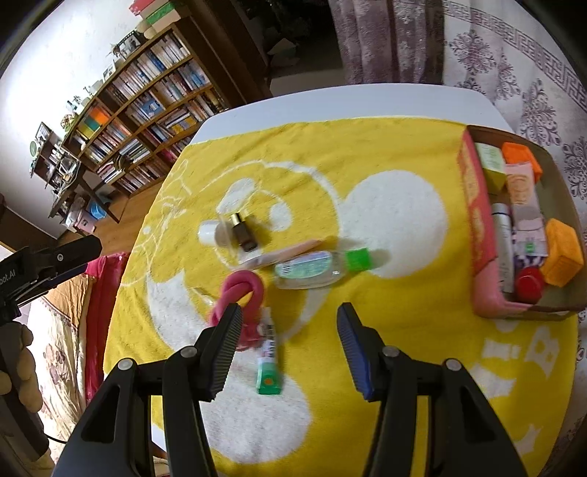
From this vantage point, how far off is the small green-ended tube at (270,361), in inches? Number only.

7.9

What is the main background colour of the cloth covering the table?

The cloth is mainly yellow.

Less than 22 inches from the camera: is that where the small dark bottle at (243,231) is?

yep

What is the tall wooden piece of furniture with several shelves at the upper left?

It is a bookcase filled with books.

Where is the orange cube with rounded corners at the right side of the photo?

Inside the pink-sided box

